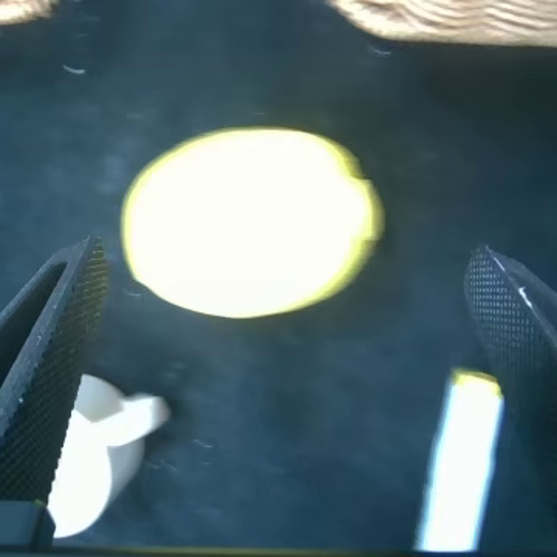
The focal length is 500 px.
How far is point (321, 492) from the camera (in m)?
0.208
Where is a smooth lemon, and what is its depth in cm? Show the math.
Location: (251, 222)
Edge pixels: (252, 127), (252, 317)
Apparent size = 317 - 127 = 190 px
Real size ~ 5.8 cm
Distance from the camera = focal length * real size / apparent size = 500 * 5.8 / 190 = 15.3 cm
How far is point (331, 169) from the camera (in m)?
0.145
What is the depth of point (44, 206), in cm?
21.5
